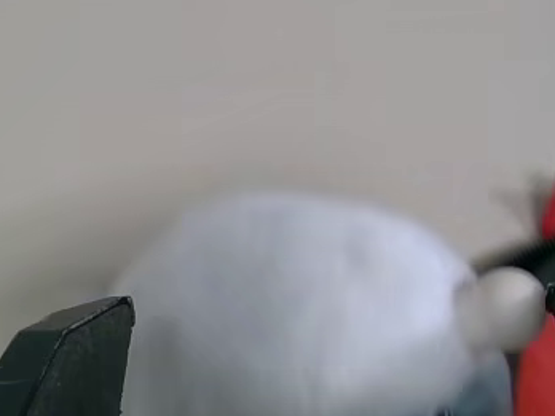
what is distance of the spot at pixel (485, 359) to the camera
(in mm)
That's 106 mm.
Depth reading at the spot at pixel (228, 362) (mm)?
Maybe 104 mm.
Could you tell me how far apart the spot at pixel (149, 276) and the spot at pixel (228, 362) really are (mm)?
I get 29 mm.
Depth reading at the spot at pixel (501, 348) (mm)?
The depth is 106 mm.
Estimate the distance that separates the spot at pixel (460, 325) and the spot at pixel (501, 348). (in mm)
Straight line: 8 mm.
